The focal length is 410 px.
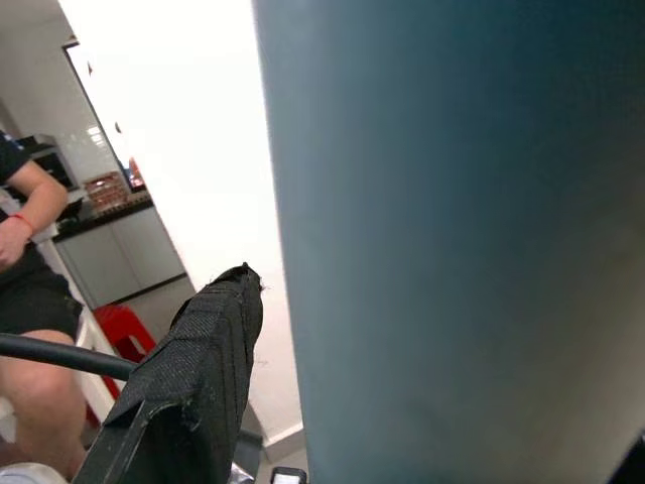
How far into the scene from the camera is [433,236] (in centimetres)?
4.4

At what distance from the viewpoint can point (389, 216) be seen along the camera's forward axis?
45mm

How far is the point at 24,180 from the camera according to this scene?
93.5 cm

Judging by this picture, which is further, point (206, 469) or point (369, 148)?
point (206, 469)

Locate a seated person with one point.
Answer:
(29, 304)

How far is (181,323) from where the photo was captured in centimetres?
7.7

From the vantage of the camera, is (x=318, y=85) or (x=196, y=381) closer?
(x=318, y=85)

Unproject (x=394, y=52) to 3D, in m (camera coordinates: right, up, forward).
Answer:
(0.007, 0.018, 0.039)

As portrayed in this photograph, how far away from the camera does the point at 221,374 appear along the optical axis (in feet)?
0.232

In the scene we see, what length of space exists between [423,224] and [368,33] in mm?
20

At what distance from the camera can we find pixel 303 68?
42 millimetres

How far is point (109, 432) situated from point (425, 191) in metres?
0.057

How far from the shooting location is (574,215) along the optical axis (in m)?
0.042

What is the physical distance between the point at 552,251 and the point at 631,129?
14 millimetres

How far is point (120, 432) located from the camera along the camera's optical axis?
6.0cm

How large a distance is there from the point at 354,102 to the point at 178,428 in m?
0.052

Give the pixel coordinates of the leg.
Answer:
[42,381]

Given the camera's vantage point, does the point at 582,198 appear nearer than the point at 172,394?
Yes

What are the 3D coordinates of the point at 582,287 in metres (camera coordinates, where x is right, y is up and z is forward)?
(0.029, -0.006, 0.046)
